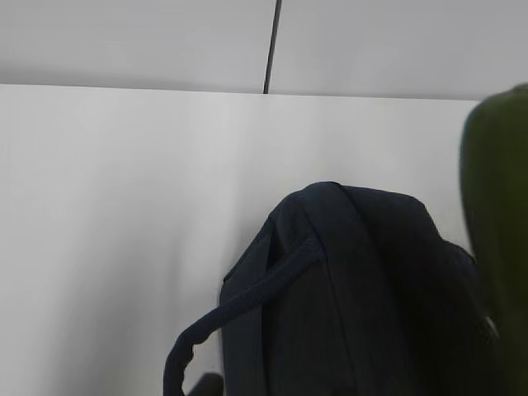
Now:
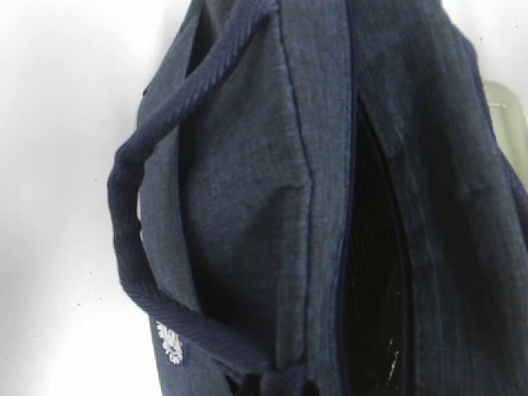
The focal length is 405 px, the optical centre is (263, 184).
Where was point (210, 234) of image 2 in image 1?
[283, 381]
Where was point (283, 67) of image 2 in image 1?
[325, 268]
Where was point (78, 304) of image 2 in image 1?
out of view
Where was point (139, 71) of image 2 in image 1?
[223, 246]
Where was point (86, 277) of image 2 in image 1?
out of view
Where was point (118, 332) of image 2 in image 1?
out of view
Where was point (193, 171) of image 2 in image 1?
[270, 332]
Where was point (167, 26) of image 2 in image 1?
[244, 211]
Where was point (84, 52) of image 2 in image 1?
[184, 234]
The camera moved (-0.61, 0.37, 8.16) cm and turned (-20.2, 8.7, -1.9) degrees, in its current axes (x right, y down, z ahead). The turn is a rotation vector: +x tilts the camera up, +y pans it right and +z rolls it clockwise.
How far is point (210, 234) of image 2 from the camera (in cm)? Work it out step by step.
Match in image 1: (283, 381)
Lens distortion: small
With the camera's turn undone = (283, 381) rotated by (20.2, -8.7, 1.9) degrees = (218, 225)
Disparity in y = 225 - 234 = -9 px, too small to triangulate
Depth by eye ≈ 14.4 cm
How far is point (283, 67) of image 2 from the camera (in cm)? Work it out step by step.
Match in image 1: (325, 268)
Lens distortion: small
With the camera's turn undone = (325, 268) rotated by (20.2, -8.7, 1.9) degrees = (262, 124)
Disparity in y = 124 - 67 = 57 px
Pixels from centre = 124 - 184 = -60 px
Depth = (focal length × move down - pixels from centre × move ahead) / disparity = (405 × 0.37 - (-60) × 8.16) / 57 = (149.85 - (-489.6)) / 57 = 639.45 / 57 = 11.2 cm
